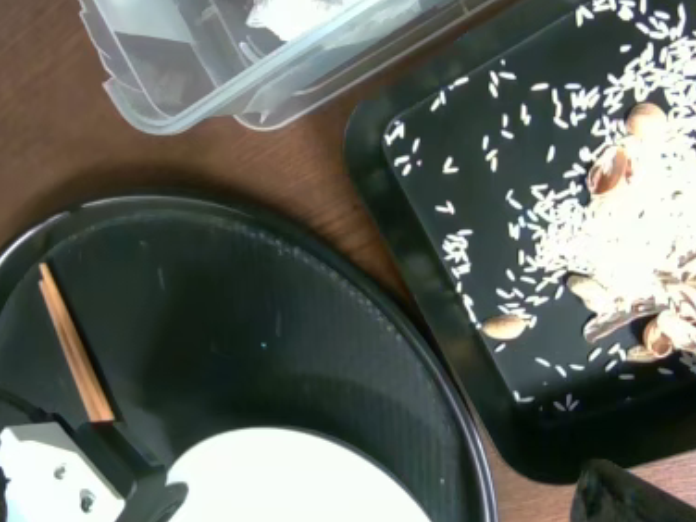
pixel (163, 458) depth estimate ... 366 mm
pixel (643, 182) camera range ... 268 mm
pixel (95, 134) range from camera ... 336 mm
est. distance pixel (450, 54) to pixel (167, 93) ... 125 mm
